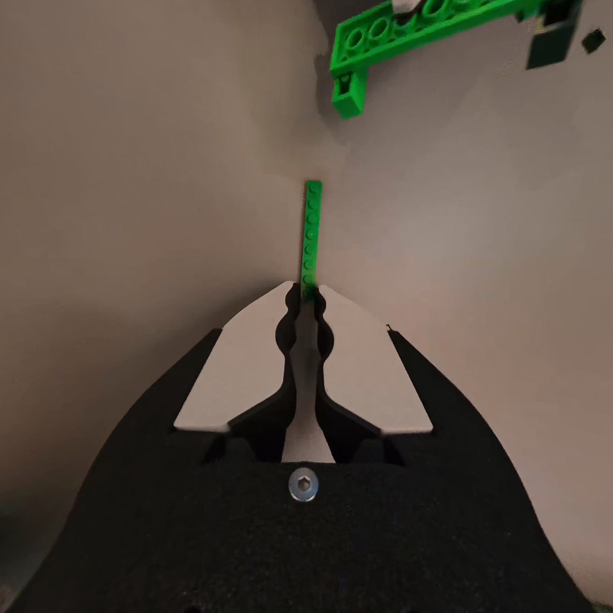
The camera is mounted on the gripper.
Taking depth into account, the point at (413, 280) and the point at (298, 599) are 144 millimetres apart.
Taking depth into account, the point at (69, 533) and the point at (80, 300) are 125 millimetres apart.
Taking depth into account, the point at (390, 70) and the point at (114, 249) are 173 millimetres apart.
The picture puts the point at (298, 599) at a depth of 37 millimetres.
